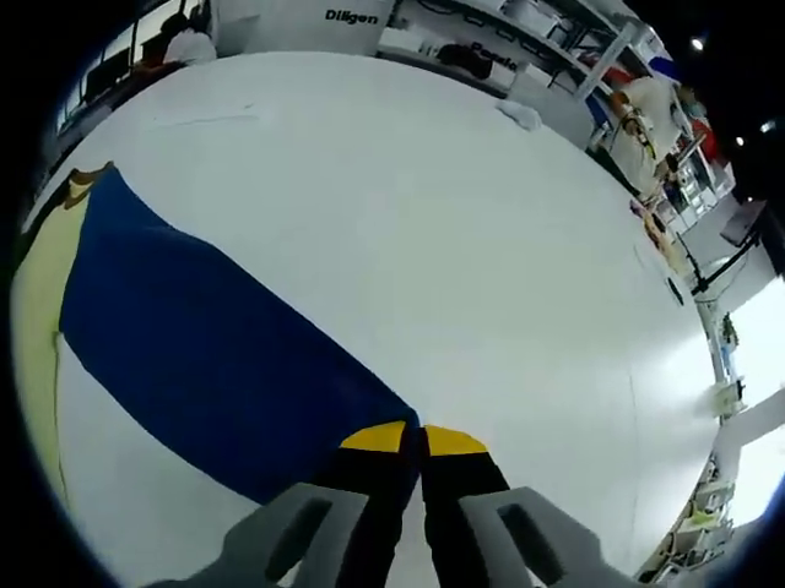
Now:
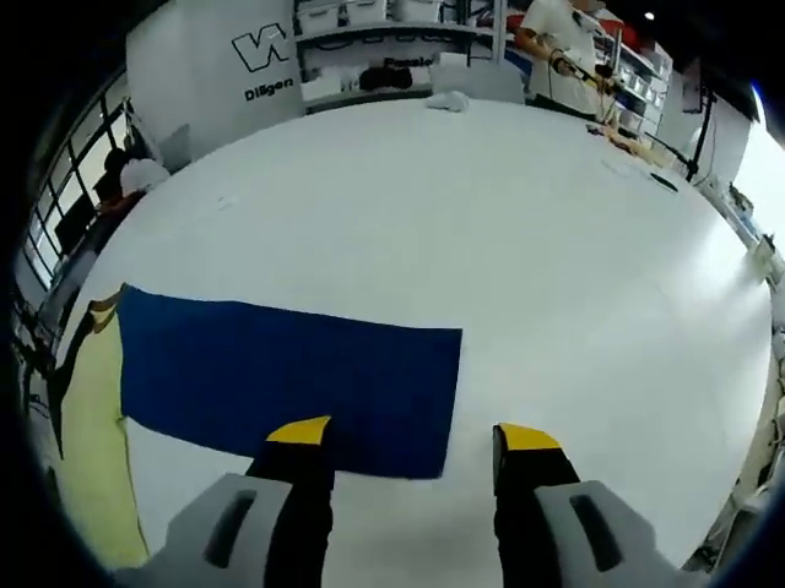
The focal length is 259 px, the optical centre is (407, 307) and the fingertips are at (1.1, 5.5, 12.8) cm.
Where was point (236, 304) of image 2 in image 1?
[205, 245]
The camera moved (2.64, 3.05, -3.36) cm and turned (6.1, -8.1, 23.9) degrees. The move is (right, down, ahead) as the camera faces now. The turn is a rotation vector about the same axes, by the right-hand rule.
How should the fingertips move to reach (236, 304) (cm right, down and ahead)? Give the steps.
Same point in image 1: (205, 245)
Lens distortion: too large to triangulate
Depth ≈ 17.7 cm
Right of the camera ≈ -14.0 cm
Down from the camera ≈ -0.2 cm
Offset = (right, down, depth) − fingertips = (-14.0, -0.2, 17.7) − (1.1, 5.5, 12.8) = (-15.1, -5.7, 4.9) cm
Between the fingers? no
